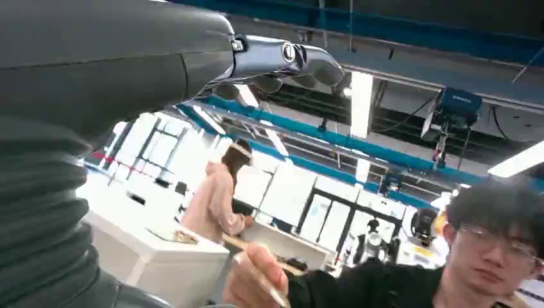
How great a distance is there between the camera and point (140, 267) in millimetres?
313

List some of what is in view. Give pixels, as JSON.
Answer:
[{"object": "card", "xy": [271, 288]}]
